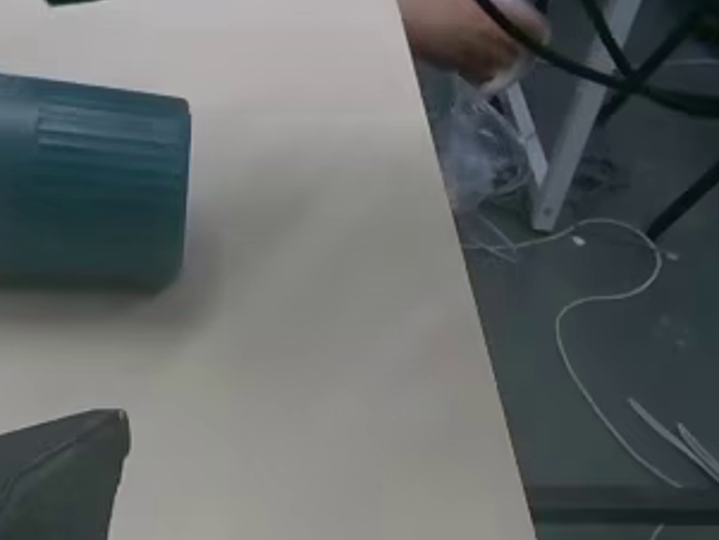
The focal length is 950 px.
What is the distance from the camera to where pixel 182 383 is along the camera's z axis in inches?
13.32

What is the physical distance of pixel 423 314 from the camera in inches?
15.23

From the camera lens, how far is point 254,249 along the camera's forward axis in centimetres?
40.4

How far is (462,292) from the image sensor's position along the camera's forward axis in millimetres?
402

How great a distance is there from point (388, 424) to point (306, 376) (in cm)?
3.6

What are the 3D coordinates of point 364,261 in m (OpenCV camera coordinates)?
(0.002, -0.003, 0.409)

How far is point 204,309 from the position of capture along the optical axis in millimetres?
371

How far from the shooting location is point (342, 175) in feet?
1.510

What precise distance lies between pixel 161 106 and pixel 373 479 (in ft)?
0.507

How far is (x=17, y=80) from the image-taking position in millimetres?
346

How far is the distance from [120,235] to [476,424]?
0.478 ft

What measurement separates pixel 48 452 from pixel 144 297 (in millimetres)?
296

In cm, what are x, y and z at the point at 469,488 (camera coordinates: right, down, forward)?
(3.8, 7.5, 31.8)

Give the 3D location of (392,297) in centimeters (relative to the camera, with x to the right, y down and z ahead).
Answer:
(1.4, 1.2, 39.2)

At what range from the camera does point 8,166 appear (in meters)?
0.330

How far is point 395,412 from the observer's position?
1.122ft
